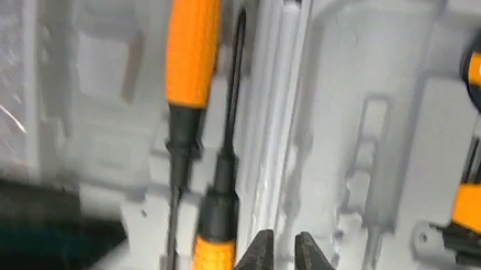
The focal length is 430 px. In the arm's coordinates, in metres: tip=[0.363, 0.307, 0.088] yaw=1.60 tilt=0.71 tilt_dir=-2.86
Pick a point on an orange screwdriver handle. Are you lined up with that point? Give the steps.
Orange screwdriver handle: pixel (194, 22)
Spot straight below the gripper: (309, 203)
Gap right in the image ≈ -0.049 m
Gap up in the image ≈ 0.081 m
Image right, in the arm's axes = (cos(yaw), sin(yaw)) = (cos(1.60), sin(1.60)) = (-0.029, 1.000)
Image up, in the arm's axes = (-sin(yaw), cos(yaw)) = (-1.000, -0.029)
Move = gap right × image right + gap up × image up = -0.049 × (-0.029, 1.000) + 0.081 × (-1.000, -0.029) = (-0.080, -0.051) m
Goal = tip + move = (0.363, 0.307) + (-0.080, -0.051) = (0.283, 0.256) m
Distance to move = √((-0.080)² + (-0.051)²) = 0.095 m
Lined up (within 0.02 m)? 0.095 ≥ 0.02, so no
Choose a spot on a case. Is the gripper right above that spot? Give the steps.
Case: pixel (358, 117)
Spot straight below the gripper: (309, 203)
Gap right in the image ≈ 0.022 m
Gap up in the image ≈ 0.040 m
Image right, in the arm's axes = (cos(yaw), sin(yaw)) = (cos(1.60), sin(1.60)) = (-0.029, 1.000)
Image up, in the arm's axes = (-sin(yaw), cos(yaw)) = (-1.000, -0.029)
Move = gap right × image right + gap up × image up = 0.022 × (-0.029, 1.000) + 0.040 × (-1.000, -0.029) = (-0.041, 0.021) m
Goal = tip + move = (0.363, 0.307) + (-0.041, 0.021) = (0.322, 0.328) m
Distance to move = √((-0.041)² + 0.021²) = 0.046 m
Lined up (within 0.02 m)? 0.046 ≥ 0.02, so no
